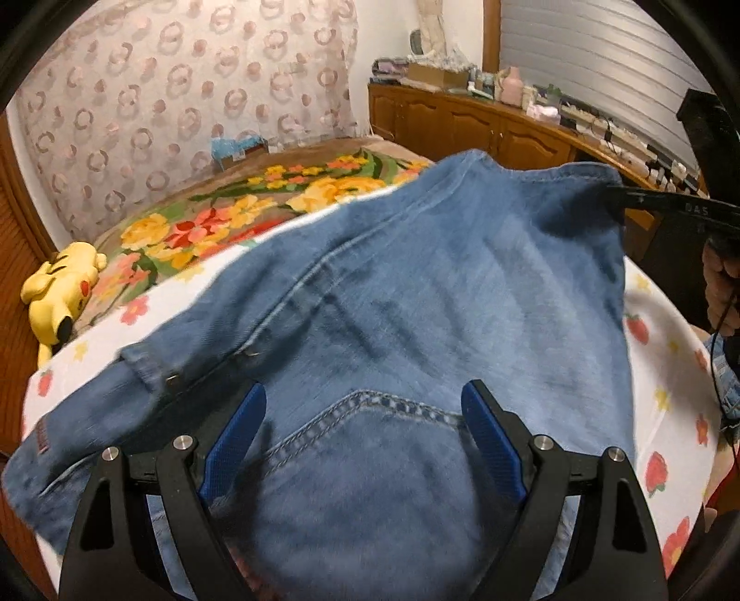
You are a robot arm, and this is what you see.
[INFO] point <327, 118> observed depth: 1620 mm
[INFO] further back: point <410, 170> or point <179, 168>: point <179, 168>
[INFO] point <217, 200> range from camera: 896 mm
[INFO] point <164, 120>/point <181, 180> farther from lens: point <181, 180>
